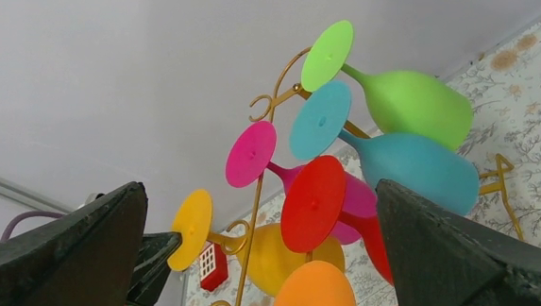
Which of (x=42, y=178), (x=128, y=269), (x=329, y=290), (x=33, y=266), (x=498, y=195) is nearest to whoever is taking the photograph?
(x=33, y=266)

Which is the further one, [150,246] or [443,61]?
[443,61]

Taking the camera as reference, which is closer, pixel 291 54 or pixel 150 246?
pixel 150 246

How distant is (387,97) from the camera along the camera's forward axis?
1.336 feet

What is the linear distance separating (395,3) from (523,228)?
1.222 ft

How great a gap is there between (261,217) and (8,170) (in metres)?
0.571

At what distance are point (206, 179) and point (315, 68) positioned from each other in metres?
0.577

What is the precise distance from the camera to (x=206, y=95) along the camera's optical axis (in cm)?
75.7

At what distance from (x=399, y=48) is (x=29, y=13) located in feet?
2.002

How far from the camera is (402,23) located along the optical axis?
26.19 inches

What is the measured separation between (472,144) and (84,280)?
0.639 meters

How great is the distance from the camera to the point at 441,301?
0.319 feet

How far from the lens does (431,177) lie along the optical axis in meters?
0.359

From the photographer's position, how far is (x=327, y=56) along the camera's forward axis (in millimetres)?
391

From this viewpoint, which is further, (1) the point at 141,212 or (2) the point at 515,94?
(2) the point at 515,94

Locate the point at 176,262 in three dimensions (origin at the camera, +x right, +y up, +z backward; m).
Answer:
(-0.084, -0.097, -0.364)

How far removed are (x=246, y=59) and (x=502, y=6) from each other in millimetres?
423

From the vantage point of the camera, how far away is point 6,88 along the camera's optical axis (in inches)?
28.70

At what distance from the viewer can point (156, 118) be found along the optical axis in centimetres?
79.1

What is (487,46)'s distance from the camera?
69.3 centimetres

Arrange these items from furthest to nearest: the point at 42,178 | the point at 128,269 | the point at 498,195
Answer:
the point at 42,178 > the point at 498,195 > the point at 128,269

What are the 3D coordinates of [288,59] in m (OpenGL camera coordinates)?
(0.031, 0.164, -0.706)

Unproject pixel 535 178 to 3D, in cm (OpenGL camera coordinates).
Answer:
(34.5, -3.3, -53.4)
